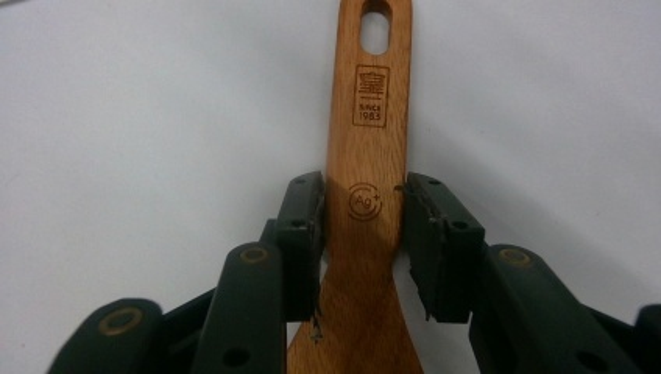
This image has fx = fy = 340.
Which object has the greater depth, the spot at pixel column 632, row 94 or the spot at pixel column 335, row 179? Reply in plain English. It would be the spot at pixel column 632, row 94.
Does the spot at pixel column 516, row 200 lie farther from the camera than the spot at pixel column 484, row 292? yep
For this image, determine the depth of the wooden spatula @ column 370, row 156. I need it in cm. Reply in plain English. It's roughly 9.1 centimetres from the lens.
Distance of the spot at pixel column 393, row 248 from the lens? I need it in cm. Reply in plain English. Looks like 9.1 centimetres.
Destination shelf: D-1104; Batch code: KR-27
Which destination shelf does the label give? The destination shelf is D-1104.
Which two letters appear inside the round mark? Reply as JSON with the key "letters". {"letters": "Ag"}
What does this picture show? A brown wooden utensil with engraved markings lies between the dark jaws of a gripper, over a plain white surface.
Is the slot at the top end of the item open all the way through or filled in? The slot is open all the way through.
